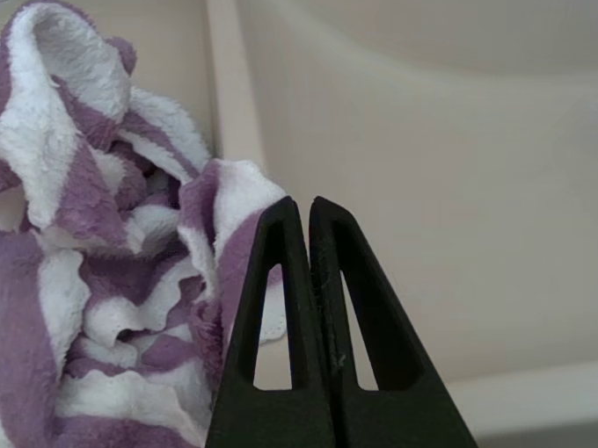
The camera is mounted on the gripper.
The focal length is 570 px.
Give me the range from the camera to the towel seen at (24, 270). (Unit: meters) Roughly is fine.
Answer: roughly 0.19 m
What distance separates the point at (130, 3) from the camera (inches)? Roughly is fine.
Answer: roughly 16 in
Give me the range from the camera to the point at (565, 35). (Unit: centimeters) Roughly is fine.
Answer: roughly 42 cm
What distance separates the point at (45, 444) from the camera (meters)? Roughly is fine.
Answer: roughly 0.16 m
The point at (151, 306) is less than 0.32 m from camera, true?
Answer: yes
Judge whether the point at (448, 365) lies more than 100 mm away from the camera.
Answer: yes
